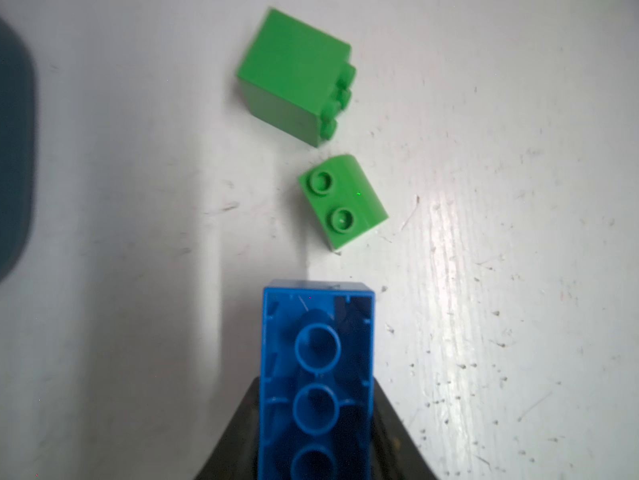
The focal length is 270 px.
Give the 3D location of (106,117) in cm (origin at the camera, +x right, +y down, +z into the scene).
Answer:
(-11.3, -6.1, 13.9)

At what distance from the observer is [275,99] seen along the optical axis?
11.0 centimetres

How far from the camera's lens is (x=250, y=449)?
69 mm

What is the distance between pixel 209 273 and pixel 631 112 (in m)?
0.225

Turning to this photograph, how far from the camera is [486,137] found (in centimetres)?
13.7

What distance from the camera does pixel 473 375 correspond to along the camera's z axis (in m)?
0.129

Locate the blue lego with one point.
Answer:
[316,365]

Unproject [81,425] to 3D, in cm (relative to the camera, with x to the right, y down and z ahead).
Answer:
(-11.4, 8.3, 12.7)

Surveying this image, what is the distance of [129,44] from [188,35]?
0.033 meters

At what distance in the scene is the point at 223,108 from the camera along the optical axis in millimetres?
139

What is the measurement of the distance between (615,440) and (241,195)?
0.203 metres

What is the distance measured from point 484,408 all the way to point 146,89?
0.224 m

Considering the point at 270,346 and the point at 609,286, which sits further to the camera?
the point at 609,286

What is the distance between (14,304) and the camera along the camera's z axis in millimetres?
132

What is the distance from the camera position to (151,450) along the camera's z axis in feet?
0.415

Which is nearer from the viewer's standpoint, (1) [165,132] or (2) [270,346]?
(2) [270,346]

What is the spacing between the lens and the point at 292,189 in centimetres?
13.6

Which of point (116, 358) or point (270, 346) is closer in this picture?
point (270, 346)
